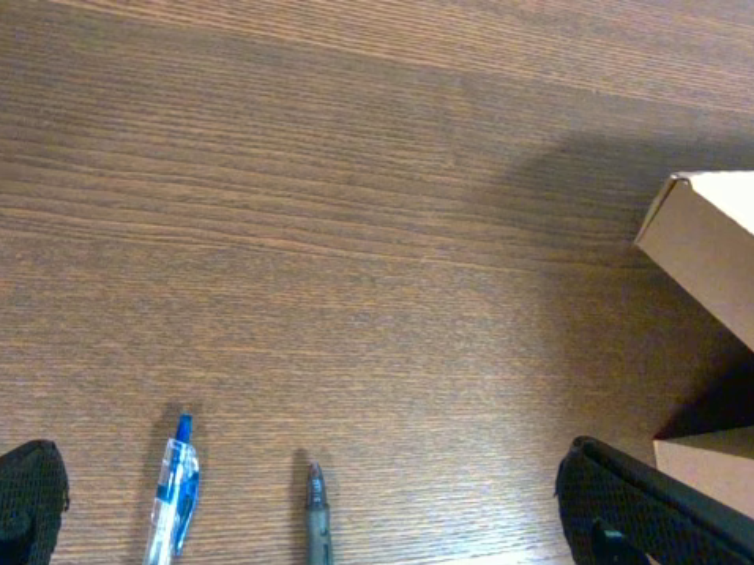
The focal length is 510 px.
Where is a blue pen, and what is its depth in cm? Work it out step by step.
Pixel: (177, 499)
Edges: (156, 489), (198, 497)
Apparent size = √((198 − 156)² + (497 − 489)²) = 43 px
True size ≈ 1.7 cm
Depth = focal length × true size / apparent size = 510 × 1.7 / 43 = 20.2 cm
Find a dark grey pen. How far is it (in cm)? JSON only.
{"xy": [316, 510], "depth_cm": 21.7}
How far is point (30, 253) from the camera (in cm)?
21.1
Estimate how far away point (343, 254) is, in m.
0.239
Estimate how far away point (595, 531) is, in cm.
8.4
